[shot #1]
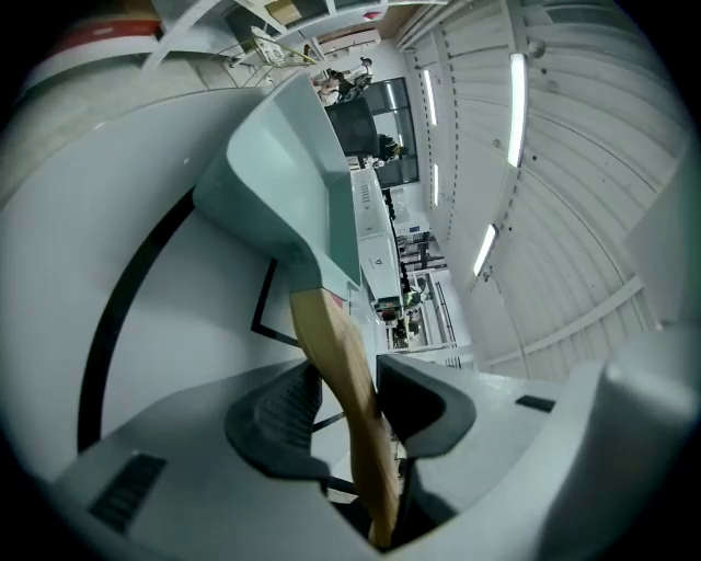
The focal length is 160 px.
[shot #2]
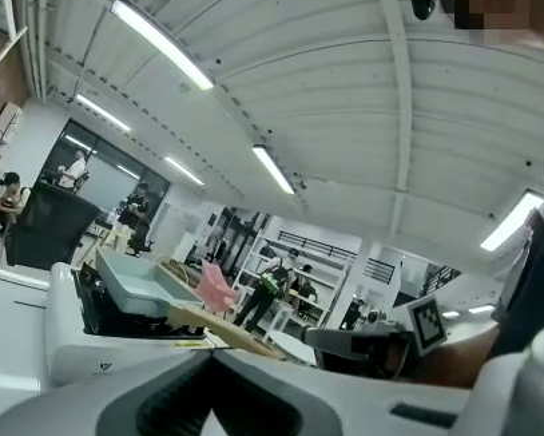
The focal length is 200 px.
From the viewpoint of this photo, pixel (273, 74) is 2.00 meters away.
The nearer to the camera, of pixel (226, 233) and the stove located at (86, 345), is the stove located at (86, 345).
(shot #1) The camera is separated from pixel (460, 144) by 2.52 meters.
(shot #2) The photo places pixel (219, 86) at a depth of 2.28 meters.
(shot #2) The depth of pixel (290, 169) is 3.61 meters.
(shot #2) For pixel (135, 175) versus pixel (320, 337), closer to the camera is pixel (320, 337).
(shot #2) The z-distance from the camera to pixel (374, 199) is 3.24 meters.
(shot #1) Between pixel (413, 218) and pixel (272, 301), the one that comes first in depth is pixel (272, 301).
